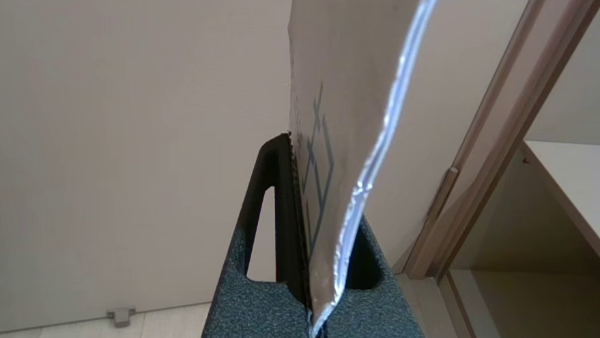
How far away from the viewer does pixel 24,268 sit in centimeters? 64.8 cm
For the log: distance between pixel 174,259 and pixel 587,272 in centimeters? 84.1 cm
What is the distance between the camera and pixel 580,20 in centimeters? 56.8 cm
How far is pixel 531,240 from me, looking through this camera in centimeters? 87.8 cm
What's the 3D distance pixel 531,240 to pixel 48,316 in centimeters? 91.3 cm
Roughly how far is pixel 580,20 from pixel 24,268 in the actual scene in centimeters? 84.9 cm
